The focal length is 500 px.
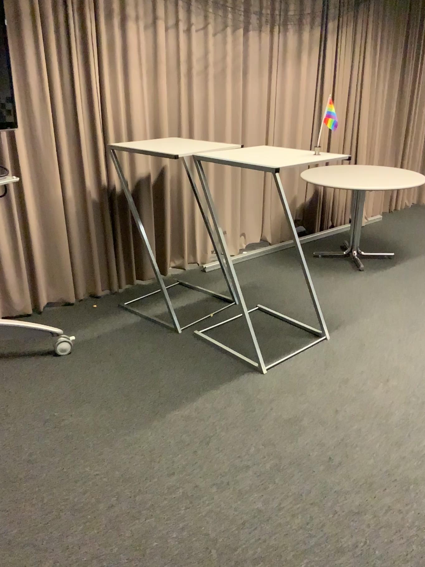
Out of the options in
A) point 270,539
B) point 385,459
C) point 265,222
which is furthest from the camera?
point 265,222

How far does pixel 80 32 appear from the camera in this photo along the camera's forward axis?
9.84 ft

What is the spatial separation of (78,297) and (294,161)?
1.85m

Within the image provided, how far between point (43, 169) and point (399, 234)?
348cm

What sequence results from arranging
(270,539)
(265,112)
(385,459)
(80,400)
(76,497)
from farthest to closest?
(265,112), (80,400), (385,459), (76,497), (270,539)

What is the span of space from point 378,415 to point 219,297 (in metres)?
1.52

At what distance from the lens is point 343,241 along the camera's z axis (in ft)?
15.9

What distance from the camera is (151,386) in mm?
2577

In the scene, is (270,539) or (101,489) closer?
(270,539)

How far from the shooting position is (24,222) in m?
3.10

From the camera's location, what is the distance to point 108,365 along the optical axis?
9.03 feet

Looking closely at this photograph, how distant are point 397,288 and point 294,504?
2.31 metres

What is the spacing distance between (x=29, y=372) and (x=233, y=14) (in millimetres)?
2924

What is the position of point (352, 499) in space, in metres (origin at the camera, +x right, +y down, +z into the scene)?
(0.53, 0.81, 1.89)

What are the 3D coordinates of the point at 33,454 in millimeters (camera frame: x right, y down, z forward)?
(-746, 715, 2100)

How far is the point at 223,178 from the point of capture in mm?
4180

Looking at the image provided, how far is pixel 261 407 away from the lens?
7.90 ft

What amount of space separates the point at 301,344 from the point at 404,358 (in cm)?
58

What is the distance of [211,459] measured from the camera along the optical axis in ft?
6.83

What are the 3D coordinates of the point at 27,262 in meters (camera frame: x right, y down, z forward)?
(-1.20, -0.13, 3.21)

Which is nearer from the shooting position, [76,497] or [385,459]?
[76,497]

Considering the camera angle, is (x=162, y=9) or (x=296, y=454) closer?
(x=296, y=454)

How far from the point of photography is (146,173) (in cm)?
362
